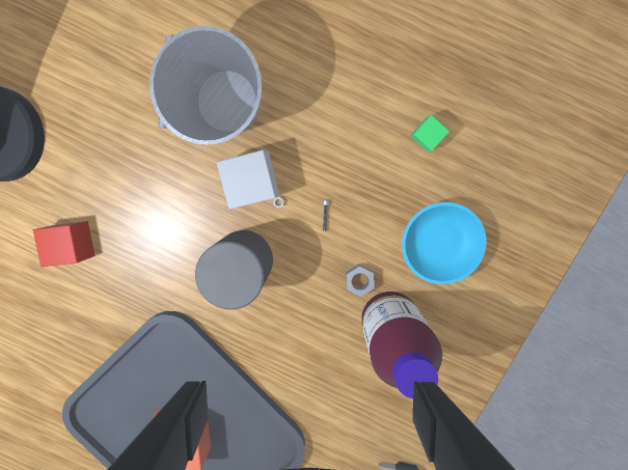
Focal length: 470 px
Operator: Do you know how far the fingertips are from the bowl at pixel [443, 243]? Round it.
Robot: approx 12 in
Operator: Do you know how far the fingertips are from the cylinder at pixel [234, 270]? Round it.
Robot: approx 9 in
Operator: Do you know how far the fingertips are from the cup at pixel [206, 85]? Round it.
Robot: approx 14 in
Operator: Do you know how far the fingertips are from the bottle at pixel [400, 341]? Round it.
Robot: approx 8 in
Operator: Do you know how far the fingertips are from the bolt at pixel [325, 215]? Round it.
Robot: approx 12 in
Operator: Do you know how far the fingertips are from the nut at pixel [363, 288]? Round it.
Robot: approx 11 in
